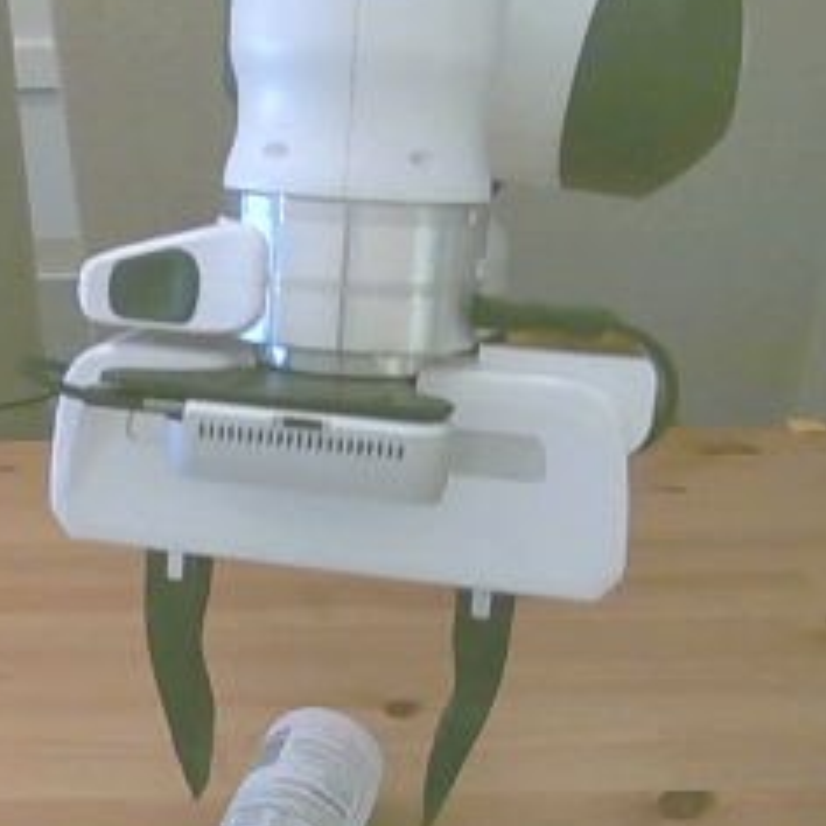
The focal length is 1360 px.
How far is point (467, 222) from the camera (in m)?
0.426
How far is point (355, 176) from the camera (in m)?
0.407
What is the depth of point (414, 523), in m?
0.457
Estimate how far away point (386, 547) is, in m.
0.462
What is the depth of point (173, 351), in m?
0.451
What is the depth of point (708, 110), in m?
0.473
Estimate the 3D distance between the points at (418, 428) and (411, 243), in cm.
6.5
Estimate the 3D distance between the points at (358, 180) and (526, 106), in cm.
10.2
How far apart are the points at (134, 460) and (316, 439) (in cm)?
6.5
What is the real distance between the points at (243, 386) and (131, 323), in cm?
4.3
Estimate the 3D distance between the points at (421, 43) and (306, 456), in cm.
13.6
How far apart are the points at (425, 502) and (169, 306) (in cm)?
10.6
